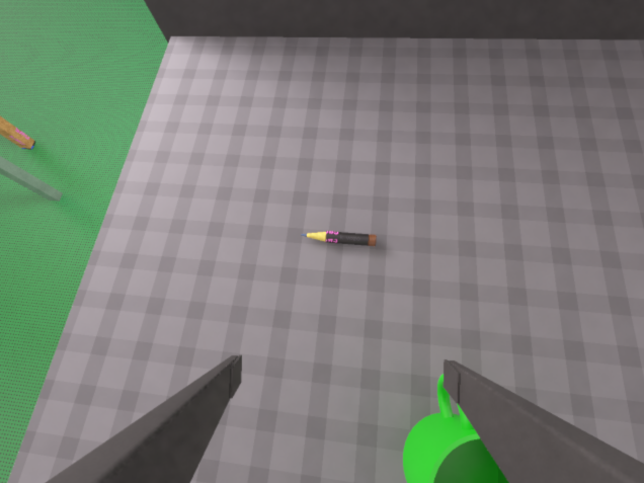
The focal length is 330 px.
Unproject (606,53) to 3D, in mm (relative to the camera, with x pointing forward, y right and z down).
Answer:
(445, 382, -254)

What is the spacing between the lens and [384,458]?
0.304 m

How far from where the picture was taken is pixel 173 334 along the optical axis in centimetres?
35.9

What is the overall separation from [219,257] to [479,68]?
0.428 m

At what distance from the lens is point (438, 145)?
416 millimetres

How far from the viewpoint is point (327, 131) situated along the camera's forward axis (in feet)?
1.433

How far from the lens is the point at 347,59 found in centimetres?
47.8

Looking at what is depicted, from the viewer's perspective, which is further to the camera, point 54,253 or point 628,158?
point 54,253

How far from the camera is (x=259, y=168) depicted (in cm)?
42.5

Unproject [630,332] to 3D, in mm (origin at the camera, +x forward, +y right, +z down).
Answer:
(325, 302, 89)

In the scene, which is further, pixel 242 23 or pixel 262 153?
pixel 242 23

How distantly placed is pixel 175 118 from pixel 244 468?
1.431 ft

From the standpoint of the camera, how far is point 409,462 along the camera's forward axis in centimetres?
27.3

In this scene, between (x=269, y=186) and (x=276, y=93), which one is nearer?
(x=269, y=186)

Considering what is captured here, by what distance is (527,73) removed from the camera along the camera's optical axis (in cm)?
44.4

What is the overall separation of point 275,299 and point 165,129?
0.960 ft

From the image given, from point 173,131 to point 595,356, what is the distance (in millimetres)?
557
